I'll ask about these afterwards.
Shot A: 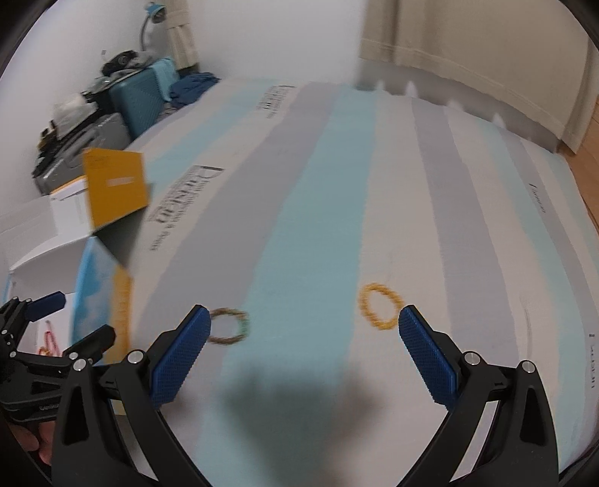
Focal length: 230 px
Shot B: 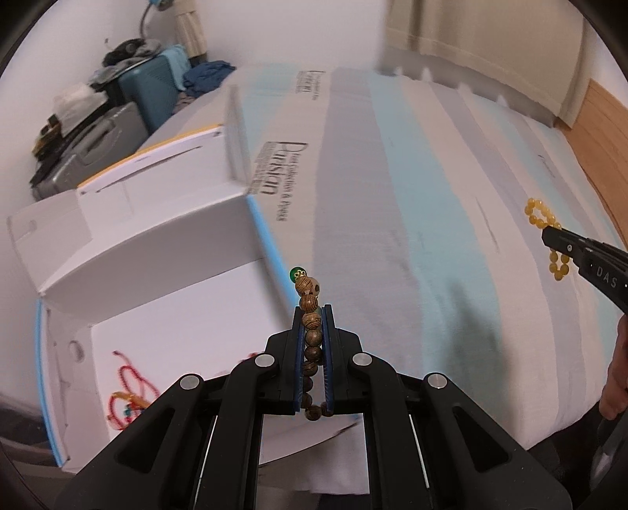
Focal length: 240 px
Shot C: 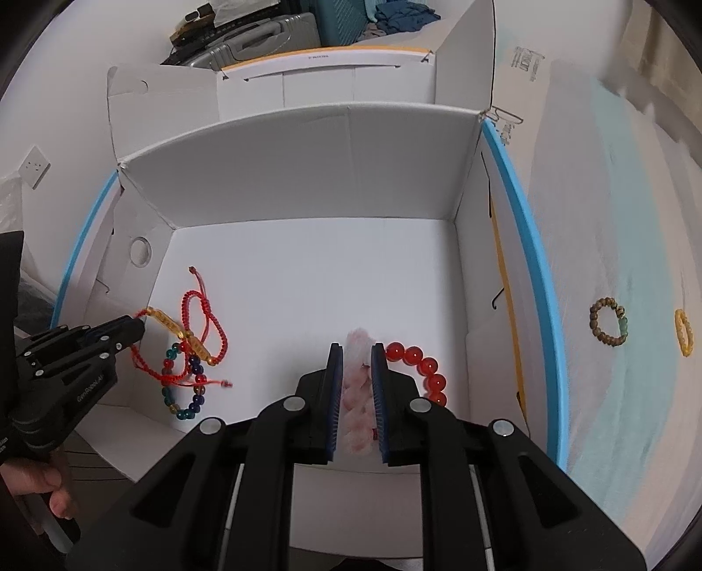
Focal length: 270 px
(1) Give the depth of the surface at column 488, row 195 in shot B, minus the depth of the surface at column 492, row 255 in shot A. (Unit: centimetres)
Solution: 9.4
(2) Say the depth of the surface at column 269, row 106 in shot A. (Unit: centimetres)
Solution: 74.1
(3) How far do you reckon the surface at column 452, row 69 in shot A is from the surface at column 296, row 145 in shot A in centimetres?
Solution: 71.6
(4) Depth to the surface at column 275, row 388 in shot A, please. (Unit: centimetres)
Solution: 23.5
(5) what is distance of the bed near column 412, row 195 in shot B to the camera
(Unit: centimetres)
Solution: 41.7
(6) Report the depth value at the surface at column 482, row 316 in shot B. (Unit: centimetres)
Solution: 28.2
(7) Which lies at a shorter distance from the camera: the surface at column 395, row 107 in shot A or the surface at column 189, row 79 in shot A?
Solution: surface at column 395, row 107 in shot A
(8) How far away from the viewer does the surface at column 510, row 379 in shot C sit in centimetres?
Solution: 11.8
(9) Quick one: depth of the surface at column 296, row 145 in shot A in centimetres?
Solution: 57.3
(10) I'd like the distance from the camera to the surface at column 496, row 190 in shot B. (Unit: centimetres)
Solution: 45.2
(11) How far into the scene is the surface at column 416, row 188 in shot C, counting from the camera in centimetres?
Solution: 21.6
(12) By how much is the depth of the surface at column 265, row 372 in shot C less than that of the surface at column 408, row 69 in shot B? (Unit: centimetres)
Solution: 61.9
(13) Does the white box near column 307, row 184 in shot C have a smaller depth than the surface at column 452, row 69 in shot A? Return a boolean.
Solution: True
